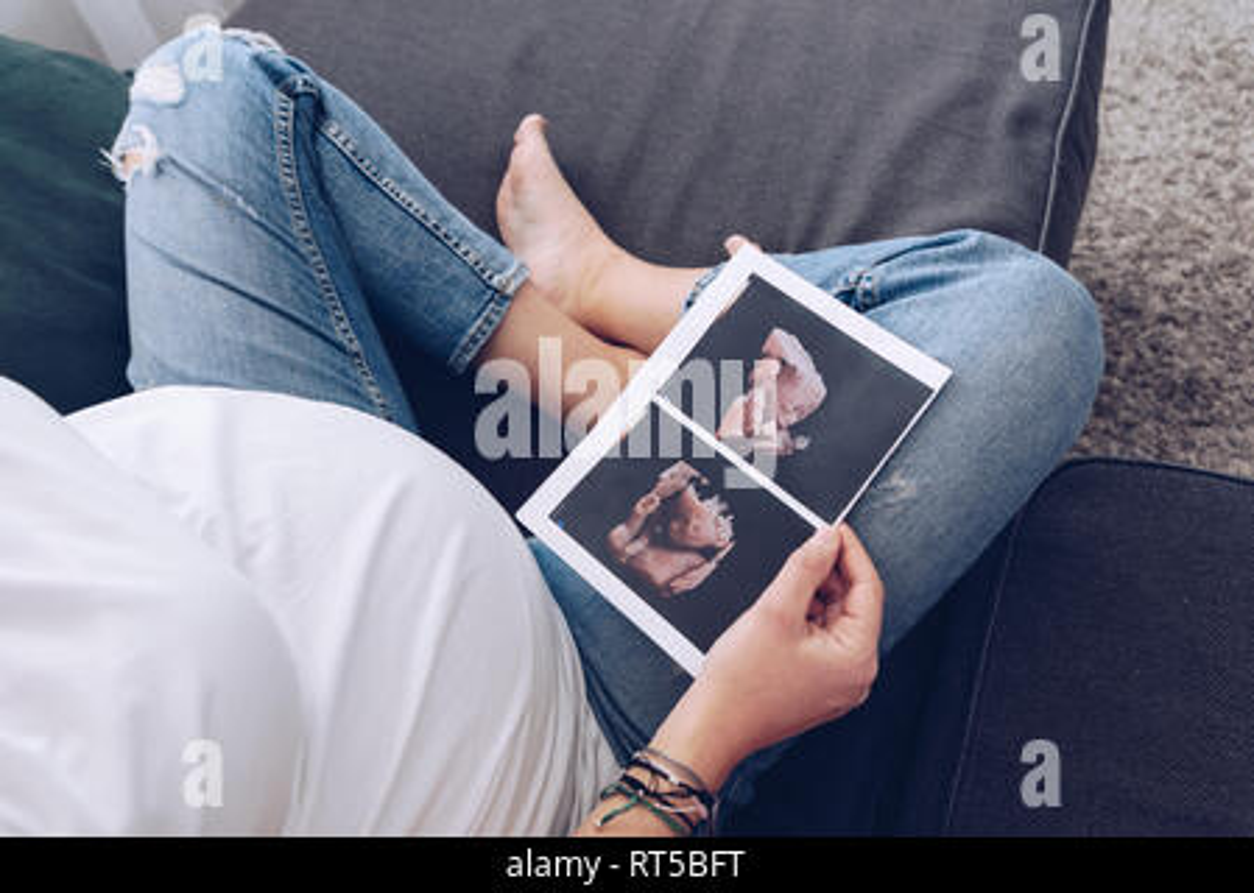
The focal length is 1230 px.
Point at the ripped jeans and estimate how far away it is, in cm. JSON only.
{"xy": [397, 255], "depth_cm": 98.6}
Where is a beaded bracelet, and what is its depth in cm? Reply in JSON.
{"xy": [663, 796], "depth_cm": 75.5}
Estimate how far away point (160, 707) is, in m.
0.619
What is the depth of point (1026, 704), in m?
0.828
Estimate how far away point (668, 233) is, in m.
1.102
